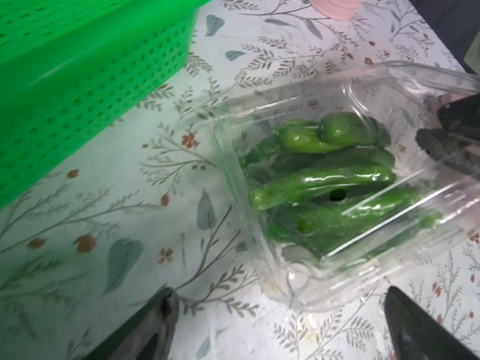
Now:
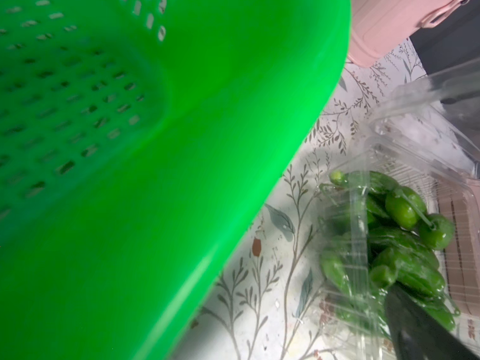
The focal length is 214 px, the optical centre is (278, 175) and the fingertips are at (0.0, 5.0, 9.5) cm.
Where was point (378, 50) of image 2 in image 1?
[348, 1]
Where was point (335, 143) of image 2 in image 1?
[309, 76]
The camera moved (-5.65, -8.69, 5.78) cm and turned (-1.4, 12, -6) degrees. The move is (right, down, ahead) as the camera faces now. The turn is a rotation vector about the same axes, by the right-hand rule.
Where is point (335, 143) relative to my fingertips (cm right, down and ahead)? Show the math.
Same point in image 1: (309, 76)
Lens distortion: small, but non-square pixels can throw off triangulation
Depth by eye ≈ 19.7 cm
Right of the camera ≈ 5.2 cm
Down from the camera ≈ -2.8 cm
Offset = (right, down, depth) − fingertips = (5.2, -2.8, 19.7) − (0.0, 5.0, 9.5) = (5.2, -7.8, 10.2) cm
Is that point where the fingertips would close? no
